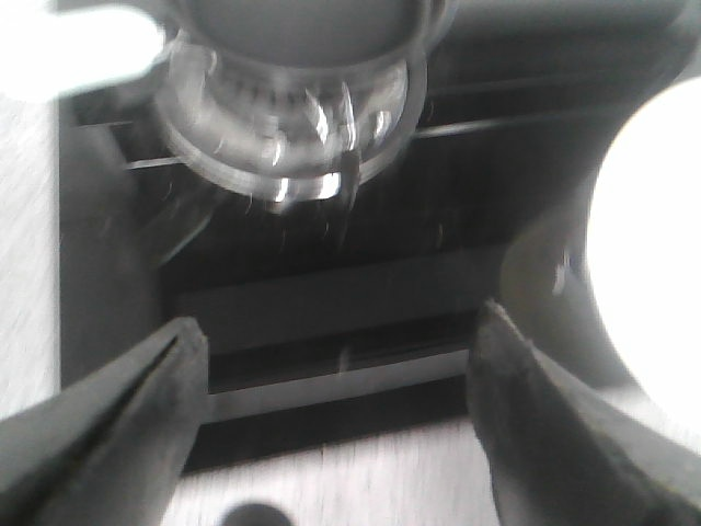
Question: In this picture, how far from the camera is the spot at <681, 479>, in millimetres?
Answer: 62 mm.

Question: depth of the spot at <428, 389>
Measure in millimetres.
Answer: 290 mm.

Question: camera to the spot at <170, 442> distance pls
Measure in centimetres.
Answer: 9.4 cm.

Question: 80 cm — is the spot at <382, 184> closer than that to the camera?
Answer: Yes.

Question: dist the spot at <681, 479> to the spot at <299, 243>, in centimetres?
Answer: 26.5 cm.

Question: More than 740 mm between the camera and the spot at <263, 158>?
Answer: No.

